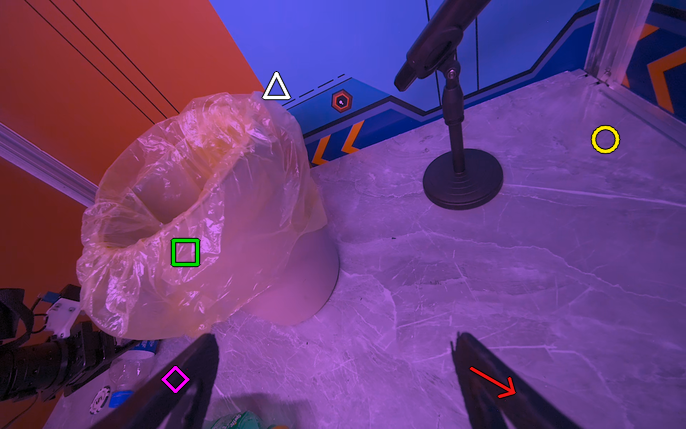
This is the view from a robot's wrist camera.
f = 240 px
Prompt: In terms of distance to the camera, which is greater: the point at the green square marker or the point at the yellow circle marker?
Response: point at the yellow circle marker

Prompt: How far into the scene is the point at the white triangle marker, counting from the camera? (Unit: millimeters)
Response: 486

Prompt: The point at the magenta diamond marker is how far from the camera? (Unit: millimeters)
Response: 72

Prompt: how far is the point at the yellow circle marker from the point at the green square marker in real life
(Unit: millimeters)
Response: 525

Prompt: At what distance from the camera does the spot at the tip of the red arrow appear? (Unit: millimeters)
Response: 64

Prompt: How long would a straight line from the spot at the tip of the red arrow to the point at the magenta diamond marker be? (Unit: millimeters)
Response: 96

